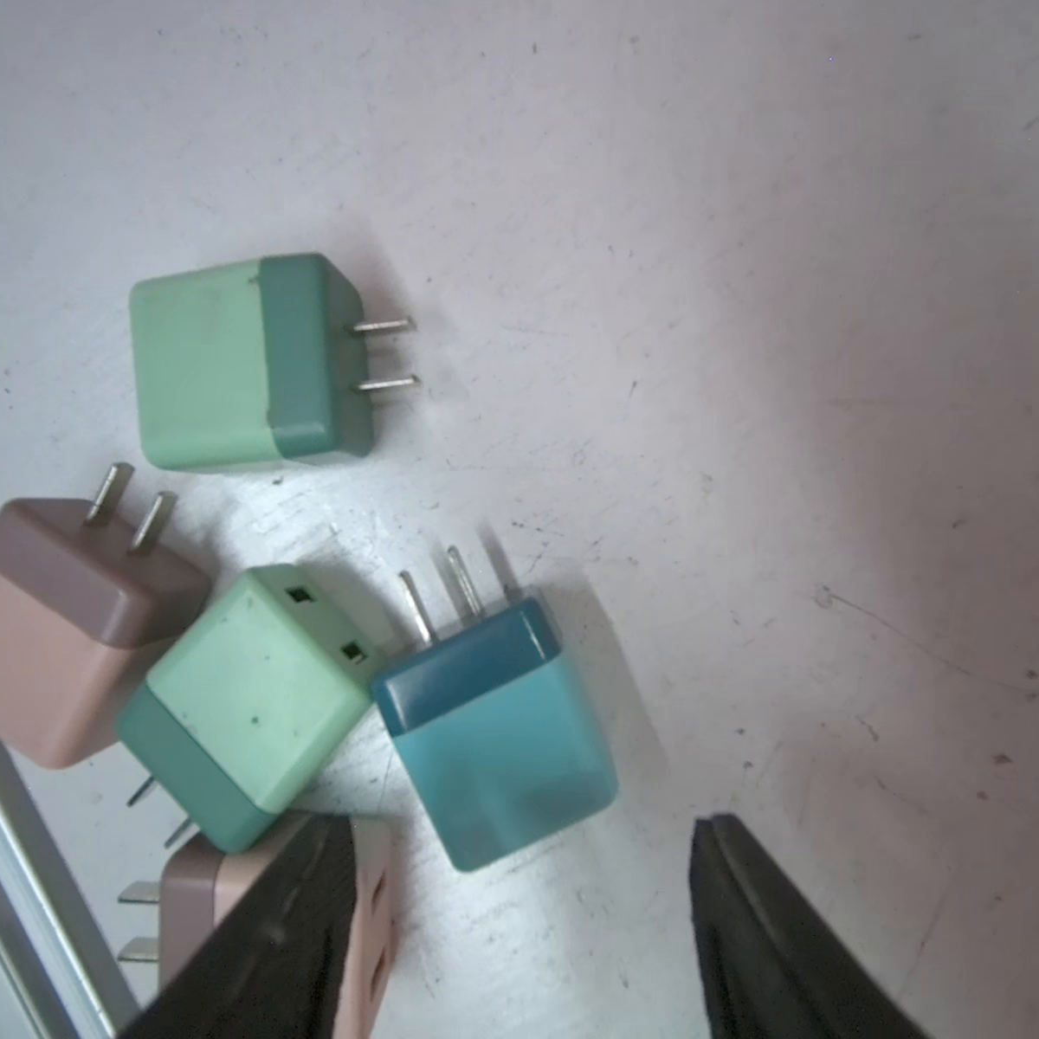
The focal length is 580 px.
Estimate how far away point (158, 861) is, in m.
0.15
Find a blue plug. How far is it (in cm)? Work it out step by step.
Pixel: (483, 705)
Edge pixels: (394, 743), (567, 659)
Size in pixels = sqrt((567 - 394)**2 + (743 - 659)**2) = 192 px
True size ~ 4.0 cm
Distance from the camera = focal length * true size / size in pixels = 580 * 4.0 / 192 = 12.1 cm
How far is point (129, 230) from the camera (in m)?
0.15
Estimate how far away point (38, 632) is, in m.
0.13
